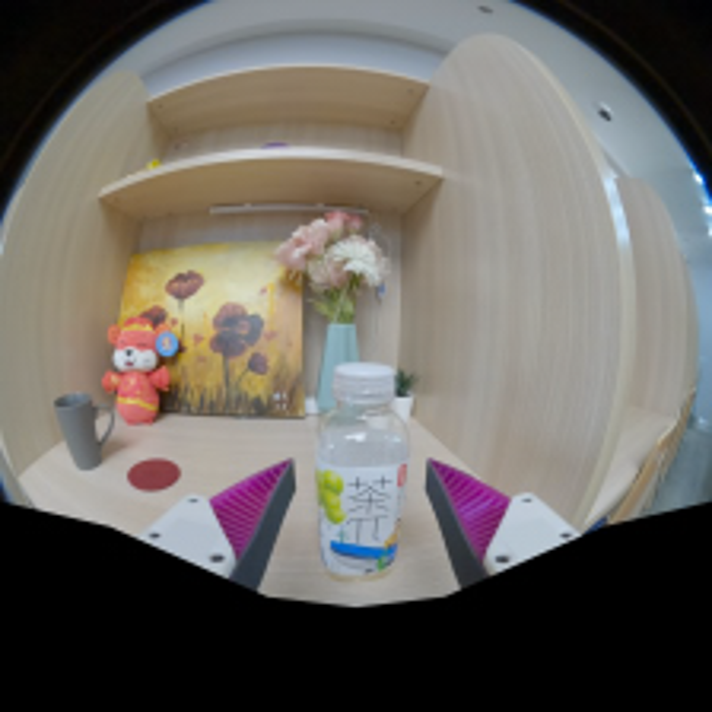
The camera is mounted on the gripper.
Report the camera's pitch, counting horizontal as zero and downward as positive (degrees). 7
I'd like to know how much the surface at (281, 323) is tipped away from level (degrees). 79
